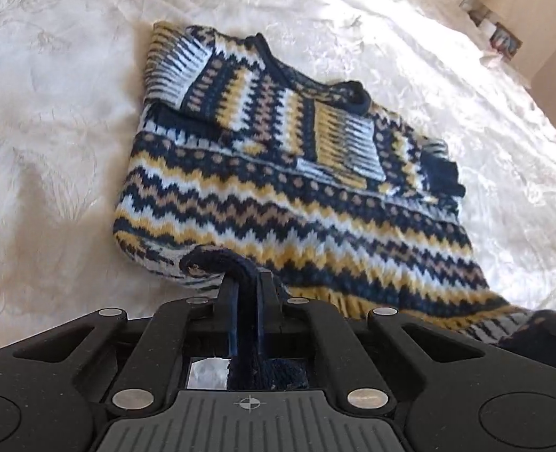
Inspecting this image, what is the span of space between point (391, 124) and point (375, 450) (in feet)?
1.741

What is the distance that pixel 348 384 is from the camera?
6.8 cm

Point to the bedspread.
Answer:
(387, 11)

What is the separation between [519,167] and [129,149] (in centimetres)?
66.8

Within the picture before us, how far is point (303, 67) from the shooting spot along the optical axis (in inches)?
20.68

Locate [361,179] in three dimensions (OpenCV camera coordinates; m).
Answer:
(0.088, -0.048, 0.413)

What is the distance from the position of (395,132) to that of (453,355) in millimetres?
461

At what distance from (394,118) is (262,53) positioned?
0.212 meters

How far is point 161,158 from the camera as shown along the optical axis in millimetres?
298

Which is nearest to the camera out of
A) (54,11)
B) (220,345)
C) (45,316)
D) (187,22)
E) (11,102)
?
(220,345)

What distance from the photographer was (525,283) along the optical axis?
444 mm

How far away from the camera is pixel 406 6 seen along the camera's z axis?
1178mm

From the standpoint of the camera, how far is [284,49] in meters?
0.521

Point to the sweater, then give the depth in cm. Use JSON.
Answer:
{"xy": [286, 177], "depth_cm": 35.8}

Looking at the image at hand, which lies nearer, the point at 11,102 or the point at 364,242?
the point at 11,102

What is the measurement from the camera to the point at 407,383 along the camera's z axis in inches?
2.88

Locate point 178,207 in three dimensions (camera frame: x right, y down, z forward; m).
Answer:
(-0.070, -0.013, 0.278)

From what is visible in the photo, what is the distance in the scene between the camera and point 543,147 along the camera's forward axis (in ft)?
2.797

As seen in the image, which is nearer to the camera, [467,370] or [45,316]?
[467,370]
